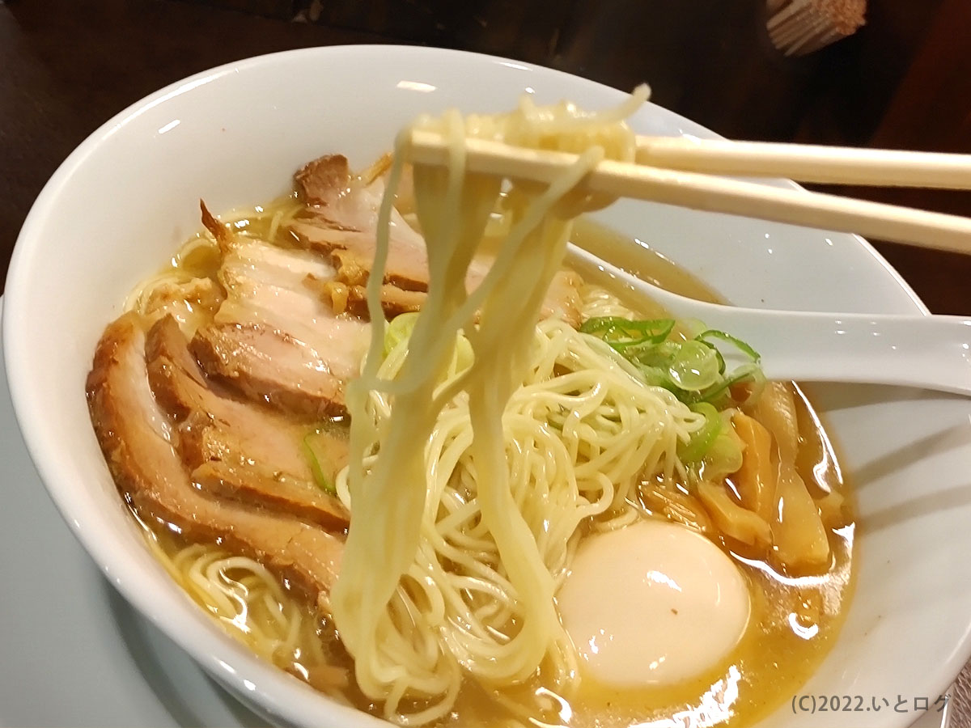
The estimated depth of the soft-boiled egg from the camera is 11 inches.
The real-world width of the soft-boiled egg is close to 2 inches.
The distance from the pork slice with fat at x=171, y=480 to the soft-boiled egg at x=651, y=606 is 5 inches.
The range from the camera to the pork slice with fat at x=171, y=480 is 11 inches.
